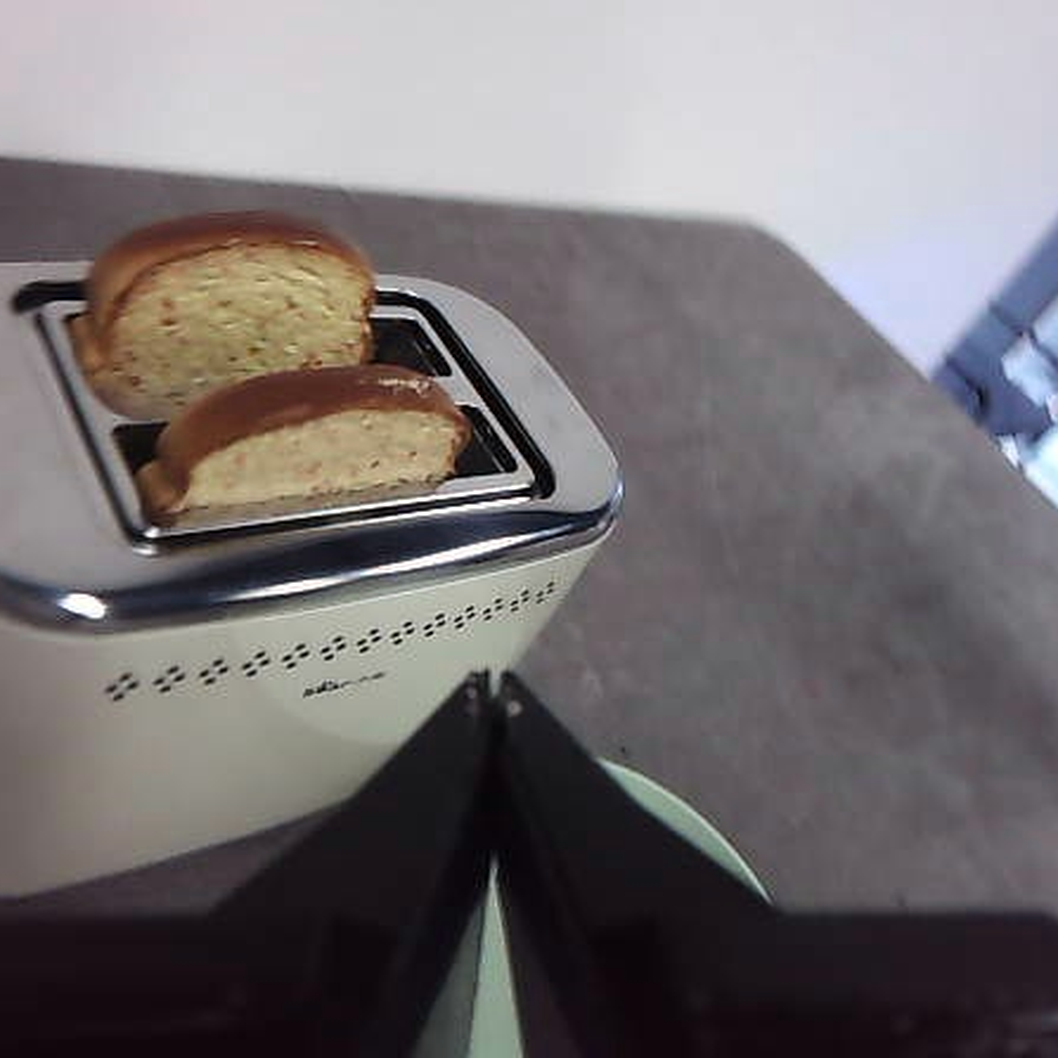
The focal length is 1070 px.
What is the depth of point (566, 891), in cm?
8.2
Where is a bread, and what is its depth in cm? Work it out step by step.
Pixel: (311, 441)
Endpoints: (157, 458), (459, 412)
Size in the image = √((459 - 157)² + (458 - 412)²) = 305 px
Actual size ≈ 9.8 cm
Distance = focal length × actual size / size in the image = 1070 × 9.8 / 305 = 34.4 cm
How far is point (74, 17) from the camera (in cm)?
68.9
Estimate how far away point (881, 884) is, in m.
0.579
